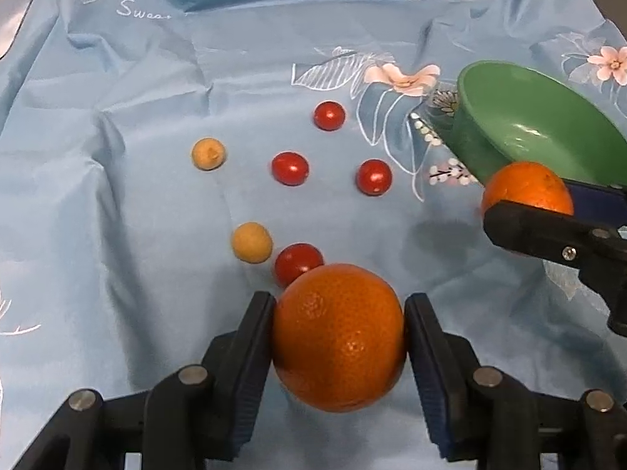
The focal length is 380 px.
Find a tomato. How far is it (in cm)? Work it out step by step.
Location: (297, 259)
Opposite edges: (274, 274), (316, 248)
Size in pixels = √((316 − 274)² + (274 − 248)²) = 49 px
True size ≈ 3.1 cm
Distance from the camera = focal length × true size / size in pixels = 380 × 3.1 / 49 = 24.0 cm
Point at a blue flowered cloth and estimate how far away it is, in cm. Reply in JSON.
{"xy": [47, 247], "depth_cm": 21.5}
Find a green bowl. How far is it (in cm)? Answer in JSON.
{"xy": [512, 114], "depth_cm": 39.9}
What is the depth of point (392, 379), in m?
0.098
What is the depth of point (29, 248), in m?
0.211
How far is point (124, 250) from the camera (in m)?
0.229
